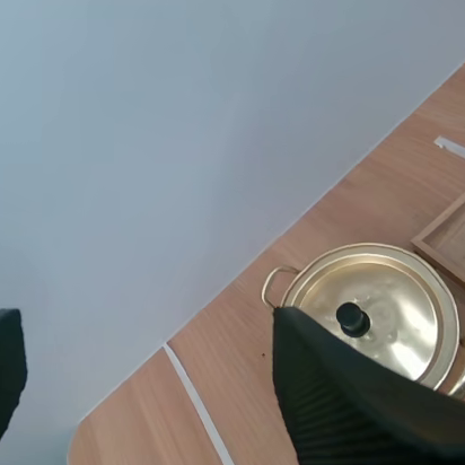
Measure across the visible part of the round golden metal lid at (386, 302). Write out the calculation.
Real size ~ 15.3 cm
Edges: (316, 260), (457, 345)
Apparent size = sqrt((457 - 316)**2 + (345 - 260)**2) = 165 px
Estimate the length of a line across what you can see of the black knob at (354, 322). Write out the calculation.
Real size ~ 3.4 cm
Edges: (339, 307), (365, 333)
Apparent size = sqrt((365 - 339)**2 + (333 - 307)**2) = 37 px
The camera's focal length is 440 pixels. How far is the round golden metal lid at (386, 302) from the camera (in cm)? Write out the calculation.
Distance from the camera = focal length * real size / apparent size = 440 * 15.3 / 165 = 40.8 cm
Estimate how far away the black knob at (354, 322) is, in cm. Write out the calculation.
Distance from the camera = focal length * real size / apparent size = 440 * 3.4 / 37 = 40.4 cm
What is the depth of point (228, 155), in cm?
49.3
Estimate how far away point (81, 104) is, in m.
0.39
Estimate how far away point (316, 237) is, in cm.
57.7
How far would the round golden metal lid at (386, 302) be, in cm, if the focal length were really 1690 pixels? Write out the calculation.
Distance from the camera = focal length * real size / apparent size = 1690 * 15.3 / 165 = 156.7 cm
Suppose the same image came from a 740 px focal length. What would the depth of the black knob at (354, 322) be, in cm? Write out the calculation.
Distance from the camera = focal length * real size / apparent size = 740 * 3.4 / 37 = 68.0 cm
